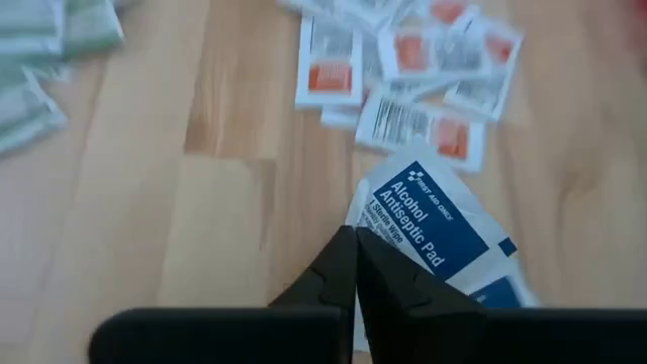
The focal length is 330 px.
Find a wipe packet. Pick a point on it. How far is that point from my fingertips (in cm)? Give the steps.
Where the fingertips would meet: pixel (355, 240), depth ≈ 10.9 cm
Wipe packet: pixel (396, 119), depth ≈ 16.3 cm
Forward = object depth - fingertip depth = 16.3 - 10.9 = 5.4 cm
Right of the fingertips ≈ 2.6 cm
Down from the fingertips ≈ -5.0 cm
Distance = √(forward² + right² + down²) = √(5.4² + 2.6² + (-5.0)²) = 7.8 cm
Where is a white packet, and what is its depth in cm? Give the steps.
Position in the image: (329, 77)
Opposite edges: (298, 61), (360, 66)
Apparent span = √((360 - 298)² + (66 - 61)²) = 62 px
True span ≈ 3.2 cm
Depth = focal length · true span / apparent span = 330 · 3.2 / 62 = 17.0 cm
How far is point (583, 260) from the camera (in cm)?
15.1
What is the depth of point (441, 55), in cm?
17.7
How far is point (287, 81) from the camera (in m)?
0.17
